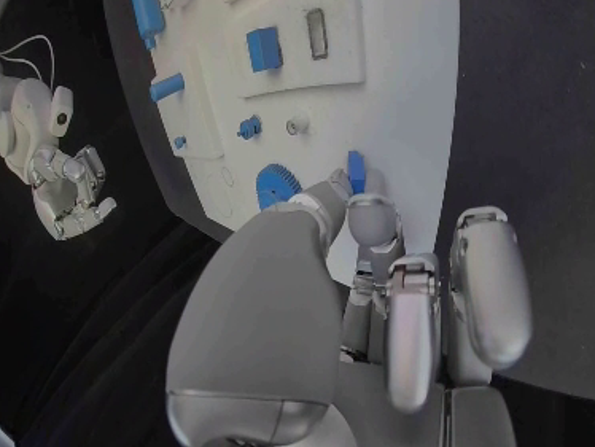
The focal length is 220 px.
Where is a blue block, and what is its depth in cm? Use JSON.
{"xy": [263, 43], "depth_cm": 11.2}
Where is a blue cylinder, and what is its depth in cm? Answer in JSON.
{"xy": [174, 83], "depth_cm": 17.3}
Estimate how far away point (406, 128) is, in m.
0.120
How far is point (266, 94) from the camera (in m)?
0.157
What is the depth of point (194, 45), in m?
0.162
